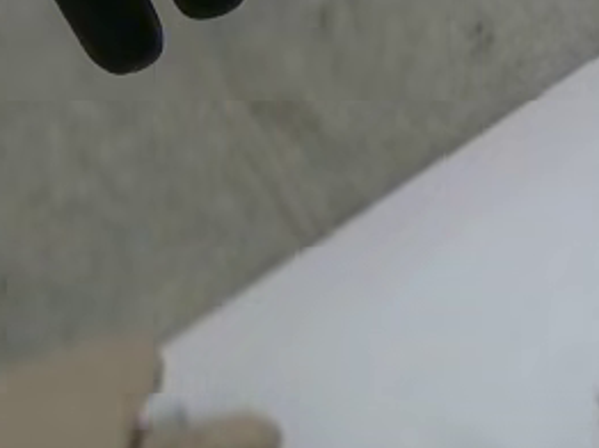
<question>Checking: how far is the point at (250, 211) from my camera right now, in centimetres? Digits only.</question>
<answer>71.7</answer>
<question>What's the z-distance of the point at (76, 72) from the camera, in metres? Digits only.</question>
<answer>0.671</answer>
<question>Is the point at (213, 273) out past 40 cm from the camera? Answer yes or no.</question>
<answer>yes</answer>
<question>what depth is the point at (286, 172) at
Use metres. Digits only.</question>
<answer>0.721</answer>
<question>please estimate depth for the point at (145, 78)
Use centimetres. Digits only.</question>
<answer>68.4</answer>
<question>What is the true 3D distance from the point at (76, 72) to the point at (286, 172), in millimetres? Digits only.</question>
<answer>170</answer>
